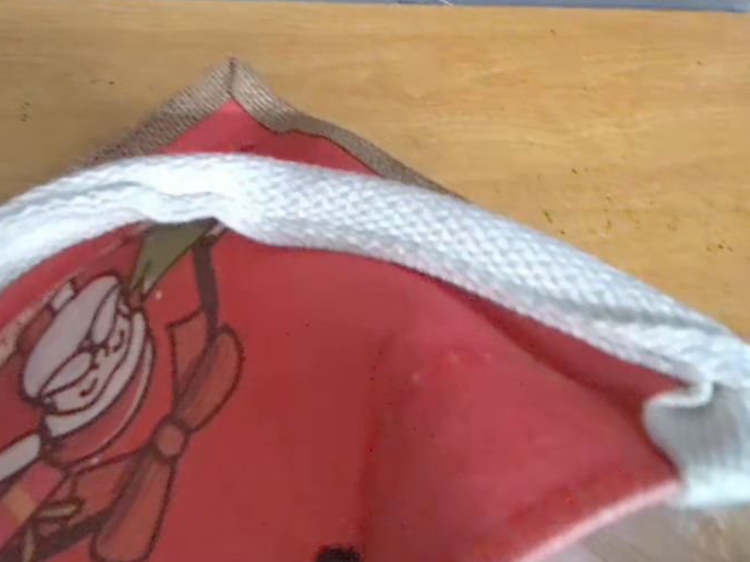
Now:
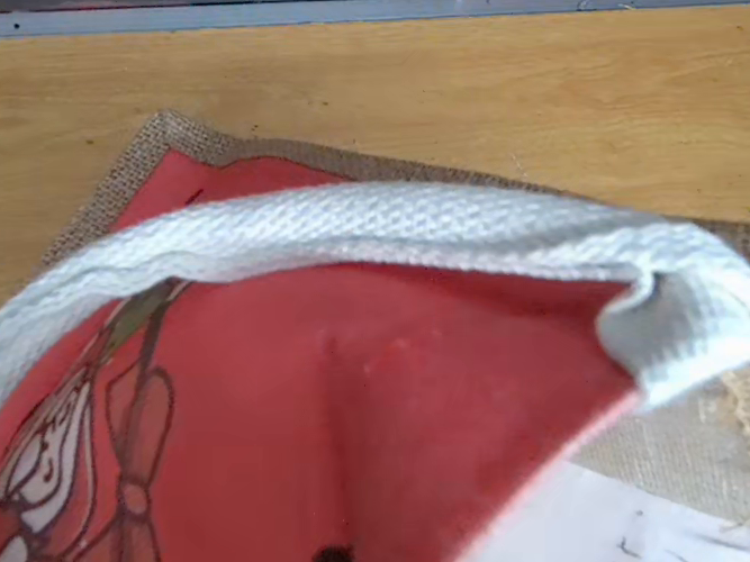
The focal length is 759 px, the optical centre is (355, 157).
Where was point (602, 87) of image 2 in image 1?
[410, 82]
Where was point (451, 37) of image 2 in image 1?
[259, 21]
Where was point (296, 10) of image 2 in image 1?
out of view
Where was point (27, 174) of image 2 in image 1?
out of view
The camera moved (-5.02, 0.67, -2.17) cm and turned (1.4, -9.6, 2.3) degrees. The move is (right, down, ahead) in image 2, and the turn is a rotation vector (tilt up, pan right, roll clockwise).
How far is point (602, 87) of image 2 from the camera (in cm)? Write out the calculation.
In image 1: (410, 82)
Lens distortion: small
Without the rotation = (410, 82) rotated by (-1.4, 9.6, -2.3) degrees = (538, 94)
Shift in x = 538 - 602 = -64 px
Pixels from centre = 538 - 355 = 183 px
Depth = (focal length * move right - pixels from centre * move ahead) / shift = (759 * (-5.02) - 183 * (-2.17)) / (-64) = (-3810.18 - (-397.11)) / (-64) = -3413.07 / (-64) = 53.3 cm
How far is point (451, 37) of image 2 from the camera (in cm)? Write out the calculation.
In image 1: (259, 21)
Lens distortion: small, but non-square pixels can throw off triangulation
Depth: about 54.3 cm
